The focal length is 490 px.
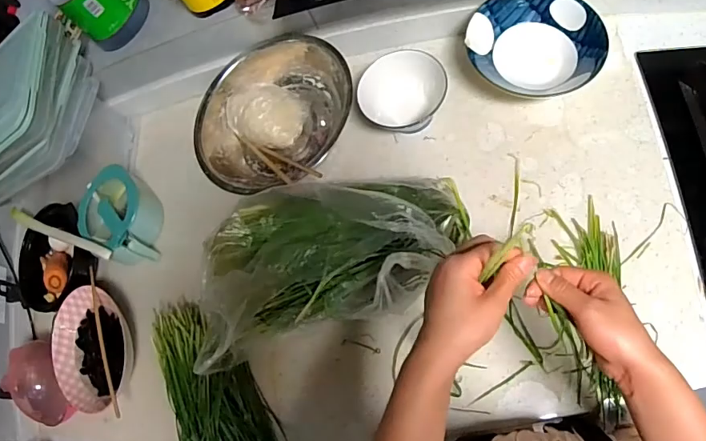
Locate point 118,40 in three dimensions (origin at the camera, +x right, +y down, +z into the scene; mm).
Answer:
(-455, -316, 797)

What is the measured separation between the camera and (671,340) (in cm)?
52.6

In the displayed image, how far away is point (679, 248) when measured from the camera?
556 mm

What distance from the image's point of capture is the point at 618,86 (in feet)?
2.131

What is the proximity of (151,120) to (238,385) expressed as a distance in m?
0.529

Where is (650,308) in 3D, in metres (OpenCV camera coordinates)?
(0.379, 0.118, 0.547)

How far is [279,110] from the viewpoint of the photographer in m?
0.752

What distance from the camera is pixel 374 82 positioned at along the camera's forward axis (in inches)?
27.69

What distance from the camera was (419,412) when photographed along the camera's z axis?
36.1cm

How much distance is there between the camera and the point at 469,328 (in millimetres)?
370

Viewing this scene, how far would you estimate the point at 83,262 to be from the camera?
86.2cm

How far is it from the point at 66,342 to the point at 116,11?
0.547 metres

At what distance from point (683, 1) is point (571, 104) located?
28.8cm

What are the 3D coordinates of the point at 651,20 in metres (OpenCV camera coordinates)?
(0.470, -0.339, 0.653)

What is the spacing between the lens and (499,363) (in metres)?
0.590
